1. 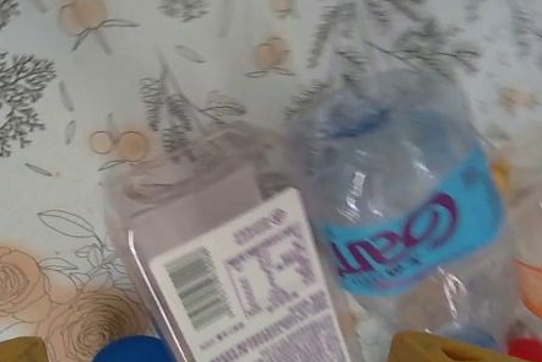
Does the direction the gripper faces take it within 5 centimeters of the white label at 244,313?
Yes.

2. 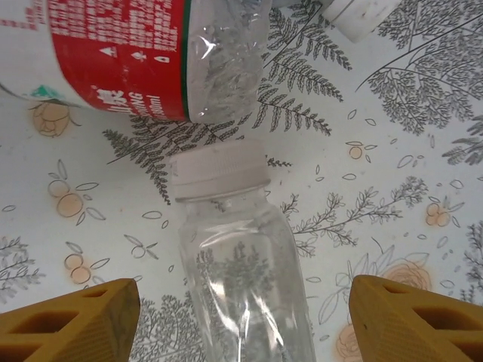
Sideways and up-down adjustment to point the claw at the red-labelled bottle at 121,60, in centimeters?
Left 3.8 centimeters / up 6.6 centimeters.

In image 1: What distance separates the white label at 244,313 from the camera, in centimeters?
About 16.1 centimeters.

